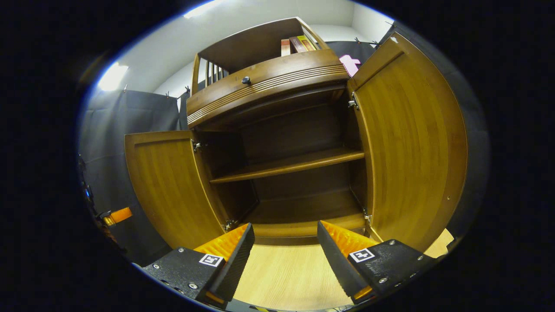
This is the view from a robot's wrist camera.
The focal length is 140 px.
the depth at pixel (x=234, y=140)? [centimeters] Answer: 72.6 cm
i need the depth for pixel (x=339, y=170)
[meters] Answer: 0.702 m
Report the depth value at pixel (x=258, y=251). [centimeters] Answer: 47.0 cm
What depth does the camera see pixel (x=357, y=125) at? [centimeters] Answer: 34.0 cm
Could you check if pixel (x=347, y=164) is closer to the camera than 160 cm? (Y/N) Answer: Y
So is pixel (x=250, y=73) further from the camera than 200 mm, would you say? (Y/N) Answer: Y
